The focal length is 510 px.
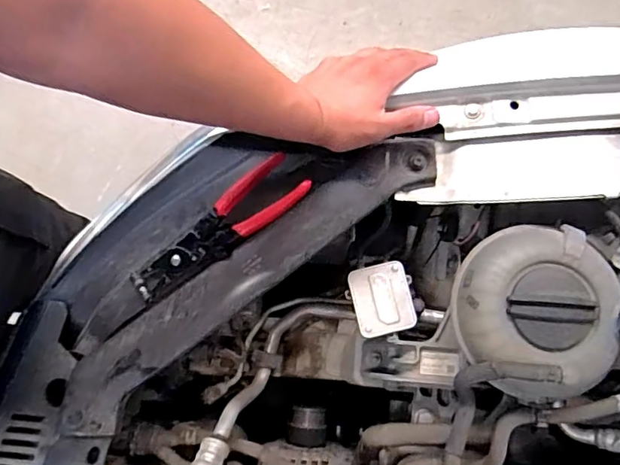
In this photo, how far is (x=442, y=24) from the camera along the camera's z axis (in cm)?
154.5

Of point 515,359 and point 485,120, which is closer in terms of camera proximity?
point 515,359

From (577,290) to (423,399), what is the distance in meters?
0.25

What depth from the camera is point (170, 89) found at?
390 mm

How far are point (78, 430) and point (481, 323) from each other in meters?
0.45

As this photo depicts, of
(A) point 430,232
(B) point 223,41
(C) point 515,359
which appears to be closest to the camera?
(B) point 223,41

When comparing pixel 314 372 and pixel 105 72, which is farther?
pixel 314 372

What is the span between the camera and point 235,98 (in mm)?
422

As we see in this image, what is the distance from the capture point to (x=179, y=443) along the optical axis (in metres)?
0.66

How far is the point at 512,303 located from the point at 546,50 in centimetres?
37.3

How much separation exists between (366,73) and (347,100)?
0.04 metres

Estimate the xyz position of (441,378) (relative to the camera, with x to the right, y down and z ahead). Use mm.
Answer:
(156, 173, 598)

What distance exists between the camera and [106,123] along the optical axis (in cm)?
161.5

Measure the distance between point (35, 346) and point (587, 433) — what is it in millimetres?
652

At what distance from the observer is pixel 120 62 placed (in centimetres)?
34.8

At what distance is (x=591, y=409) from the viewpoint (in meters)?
0.49

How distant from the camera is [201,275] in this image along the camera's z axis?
586 mm

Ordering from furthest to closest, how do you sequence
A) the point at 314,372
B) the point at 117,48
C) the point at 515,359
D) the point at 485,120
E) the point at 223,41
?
the point at 314,372
the point at 485,120
the point at 515,359
the point at 223,41
the point at 117,48

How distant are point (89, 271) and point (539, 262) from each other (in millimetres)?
511

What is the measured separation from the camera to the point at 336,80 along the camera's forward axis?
537 mm

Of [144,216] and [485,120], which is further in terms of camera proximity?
[144,216]

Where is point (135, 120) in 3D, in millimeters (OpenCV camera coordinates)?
(-536, -345, 1618)

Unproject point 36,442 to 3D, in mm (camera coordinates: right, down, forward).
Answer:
(-309, 239, 601)
